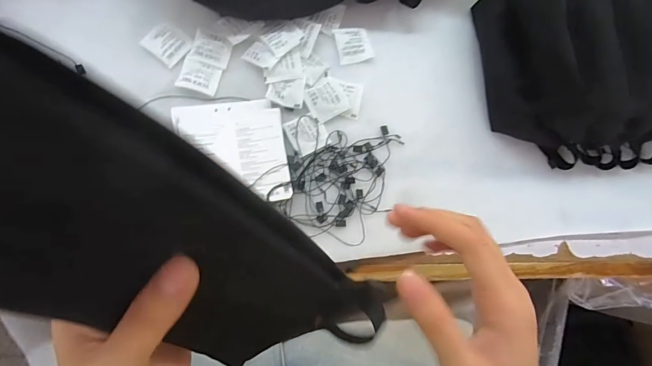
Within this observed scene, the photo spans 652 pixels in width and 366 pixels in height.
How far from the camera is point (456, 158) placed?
422 mm

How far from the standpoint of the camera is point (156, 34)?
1.288 feet

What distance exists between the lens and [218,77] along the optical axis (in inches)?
15.45

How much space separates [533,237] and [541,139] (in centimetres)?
11.0

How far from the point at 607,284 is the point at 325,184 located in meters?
0.535

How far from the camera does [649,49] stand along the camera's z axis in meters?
0.387

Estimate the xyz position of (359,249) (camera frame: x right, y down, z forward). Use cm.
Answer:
(3.4, 6.7, 38.2)

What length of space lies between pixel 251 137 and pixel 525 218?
0.318 meters

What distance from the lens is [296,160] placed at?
15.23 inches

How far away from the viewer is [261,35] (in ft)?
1.306

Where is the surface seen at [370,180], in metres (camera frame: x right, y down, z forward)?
(0.047, -0.003, 0.398)

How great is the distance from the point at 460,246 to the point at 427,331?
0.157ft

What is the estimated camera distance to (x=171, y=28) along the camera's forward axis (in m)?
0.398

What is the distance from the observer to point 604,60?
37.6 cm

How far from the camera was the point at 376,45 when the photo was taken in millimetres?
427

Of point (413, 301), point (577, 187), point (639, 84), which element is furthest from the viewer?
point (577, 187)

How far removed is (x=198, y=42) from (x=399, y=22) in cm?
22.4

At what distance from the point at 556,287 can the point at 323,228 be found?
1.419ft

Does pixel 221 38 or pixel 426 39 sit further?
pixel 426 39

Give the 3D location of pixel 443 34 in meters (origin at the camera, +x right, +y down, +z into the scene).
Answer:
(0.138, -0.175, 0.443)

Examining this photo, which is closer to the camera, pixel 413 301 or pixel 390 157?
pixel 413 301

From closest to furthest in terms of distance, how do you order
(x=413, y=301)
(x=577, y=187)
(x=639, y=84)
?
(x=413, y=301) < (x=639, y=84) < (x=577, y=187)
